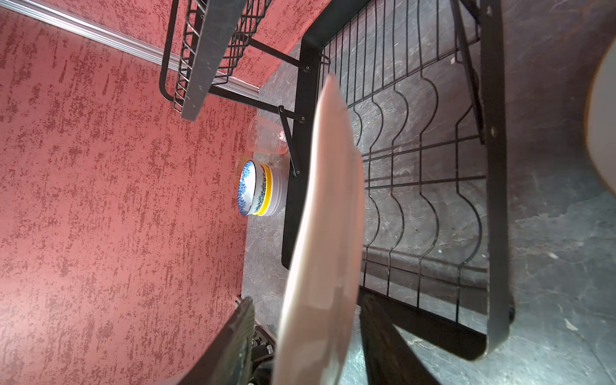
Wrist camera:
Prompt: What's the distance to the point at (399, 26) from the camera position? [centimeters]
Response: About 28.8cm

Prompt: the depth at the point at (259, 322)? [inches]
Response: About 23.1in

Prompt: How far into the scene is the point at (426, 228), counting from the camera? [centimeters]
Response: About 24.5cm

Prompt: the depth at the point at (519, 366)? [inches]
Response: About 6.9in

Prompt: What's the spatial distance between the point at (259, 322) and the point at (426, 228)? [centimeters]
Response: About 52.3cm

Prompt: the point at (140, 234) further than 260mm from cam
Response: Yes

